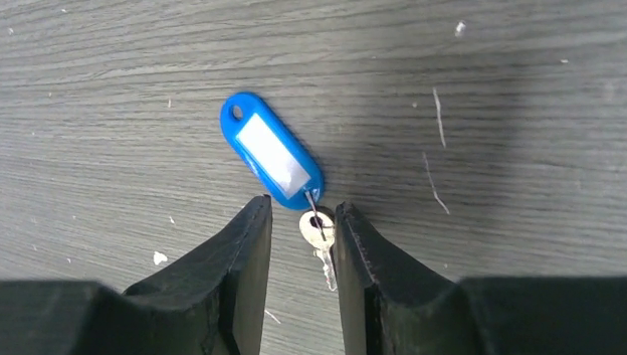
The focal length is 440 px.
**Question:** Between pixel <489, 122> and pixel <387, 269>, what's the distance (cm)? Format: JSON
**Answer:** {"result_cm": 5.6}

**Question:** closest to cam between pixel <489, 122> and pixel <387, 269>? Format: JSON
**Answer:** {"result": "pixel <387, 269>"}

**Question:** Checking: how far is pixel <459, 154> from my camera right now (cm)? Format: JSON
**Answer:** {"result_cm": 12.5}

**Question:** How far are pixel <321, 4> and pixel <288, 332> from each other (cm)? Format: JSON
**Answer:** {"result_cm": 13.2}

**Question:** Is pixel <288, 332> further away from the camera than pixel <470, 111>? Format: JSON
**Answer:** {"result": true}

**Question:** Depth estimate for pixel <587, 4>, please. In cm, please. Format: JSON
**Answer:** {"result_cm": 9.8}

